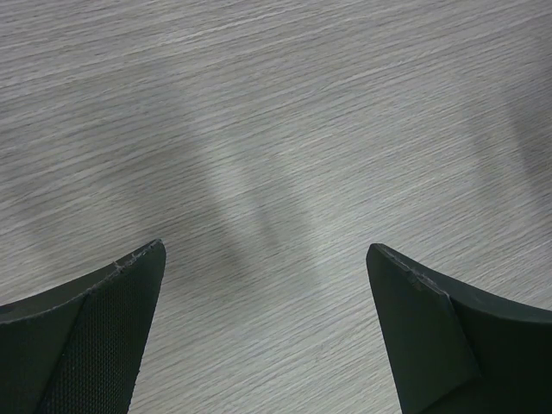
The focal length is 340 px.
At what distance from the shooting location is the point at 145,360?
0.191 metres

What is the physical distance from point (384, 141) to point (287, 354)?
0.503 feet

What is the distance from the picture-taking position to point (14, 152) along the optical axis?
17.2 cm

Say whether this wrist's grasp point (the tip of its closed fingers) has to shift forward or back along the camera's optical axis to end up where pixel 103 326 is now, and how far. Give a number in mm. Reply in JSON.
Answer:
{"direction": "back", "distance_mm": 55}

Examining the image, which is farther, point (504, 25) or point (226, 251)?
point (504, 25)

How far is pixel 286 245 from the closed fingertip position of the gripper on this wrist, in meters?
0.063

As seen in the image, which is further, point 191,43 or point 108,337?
point 191,43

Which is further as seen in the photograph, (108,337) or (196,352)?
(196,352)

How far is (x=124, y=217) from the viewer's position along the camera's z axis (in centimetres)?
18.7

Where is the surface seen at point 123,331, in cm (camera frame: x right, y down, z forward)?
(-4.9, 3.9, 10.7)

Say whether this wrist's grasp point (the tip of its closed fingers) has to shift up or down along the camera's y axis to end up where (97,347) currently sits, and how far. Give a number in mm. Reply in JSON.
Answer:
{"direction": "down", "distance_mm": 19}

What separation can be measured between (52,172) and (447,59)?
0.865 ft

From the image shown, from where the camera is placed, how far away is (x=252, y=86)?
8.02 inches

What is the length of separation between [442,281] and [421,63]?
19.1 centimetres

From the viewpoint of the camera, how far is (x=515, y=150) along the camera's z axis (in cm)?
25.8

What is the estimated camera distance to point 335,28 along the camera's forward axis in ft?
0.713

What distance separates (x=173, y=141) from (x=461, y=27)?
220 mm

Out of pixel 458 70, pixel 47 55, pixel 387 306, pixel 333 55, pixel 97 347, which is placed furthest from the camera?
pixel 458 70

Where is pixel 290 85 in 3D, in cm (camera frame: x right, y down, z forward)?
(0.8, -7.6, 21.0)

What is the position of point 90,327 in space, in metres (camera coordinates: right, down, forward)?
(-0.049, 0.031, 0.088)

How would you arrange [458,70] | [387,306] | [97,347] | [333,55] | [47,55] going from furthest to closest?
[458,70]
[333,55]
[47,55]
[387,306]
[97,347]

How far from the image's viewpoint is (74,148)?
0.179 m

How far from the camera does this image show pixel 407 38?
231mm

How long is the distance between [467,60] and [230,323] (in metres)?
0.247

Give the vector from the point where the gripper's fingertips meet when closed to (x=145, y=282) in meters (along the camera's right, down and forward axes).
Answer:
(-0.046, 0.009, -0.024)

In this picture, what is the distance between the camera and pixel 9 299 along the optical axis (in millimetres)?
173

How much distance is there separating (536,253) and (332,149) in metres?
0.192
